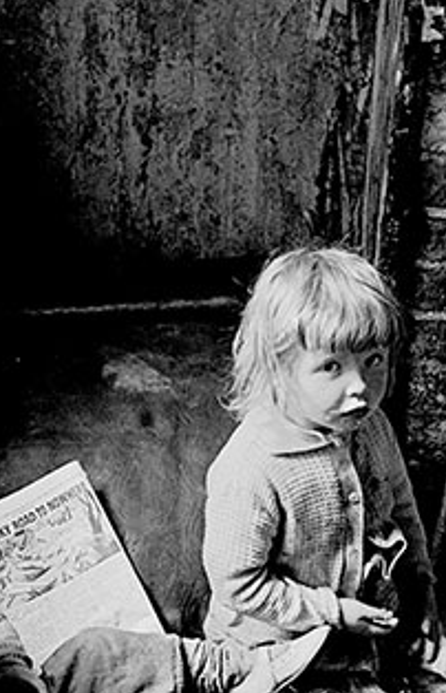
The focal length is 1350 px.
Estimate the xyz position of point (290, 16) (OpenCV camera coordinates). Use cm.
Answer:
(14, -66, 271)

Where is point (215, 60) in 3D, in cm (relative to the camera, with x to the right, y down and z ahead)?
(-1, -58, 276)

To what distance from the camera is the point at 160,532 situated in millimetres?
2284

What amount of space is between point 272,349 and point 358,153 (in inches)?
42.7

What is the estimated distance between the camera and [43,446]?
2.47m

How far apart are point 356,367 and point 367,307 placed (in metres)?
0.08

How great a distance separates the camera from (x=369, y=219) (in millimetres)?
2656

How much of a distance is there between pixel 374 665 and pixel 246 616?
0.70 ft

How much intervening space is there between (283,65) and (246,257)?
0.45 m

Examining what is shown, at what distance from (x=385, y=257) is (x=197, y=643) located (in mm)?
875

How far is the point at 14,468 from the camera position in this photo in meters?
2.41

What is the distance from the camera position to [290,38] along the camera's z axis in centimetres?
274

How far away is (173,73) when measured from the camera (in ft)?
9.12

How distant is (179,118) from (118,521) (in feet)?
3.07

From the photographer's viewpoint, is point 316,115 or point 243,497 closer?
point 243,497

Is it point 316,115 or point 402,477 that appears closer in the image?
point 402,477

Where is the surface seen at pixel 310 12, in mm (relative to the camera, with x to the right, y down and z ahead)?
(174, -664, 2702)

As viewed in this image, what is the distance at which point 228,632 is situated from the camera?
6.57ft

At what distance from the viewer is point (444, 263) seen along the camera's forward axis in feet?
8.20

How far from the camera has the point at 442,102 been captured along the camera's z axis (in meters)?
2.35

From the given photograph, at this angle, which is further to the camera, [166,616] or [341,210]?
[341,210]
